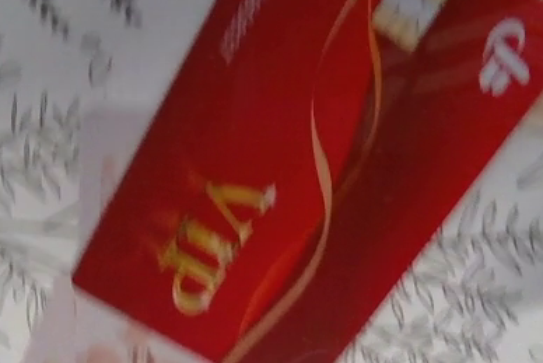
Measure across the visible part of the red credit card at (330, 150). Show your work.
Real size ~ 5.4 cm
Opposite edges: (182, 68), (447, 215)
Size in pixels = sqrt((447 - 182)**2 + (215 - 68)**2) = 303 px
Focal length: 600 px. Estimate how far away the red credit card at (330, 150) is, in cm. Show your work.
Depth = focal length * real size / size in pixels = 600 * 5.4 / 303 = 10.7 cm
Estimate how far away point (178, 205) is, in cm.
11.2
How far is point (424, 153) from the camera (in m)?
0.105
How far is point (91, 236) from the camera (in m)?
0.116
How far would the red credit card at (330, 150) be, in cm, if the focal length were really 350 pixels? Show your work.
Depth = focal length * real size / size in pixels = 350 * 5.4 / 303 = 6.2 cm
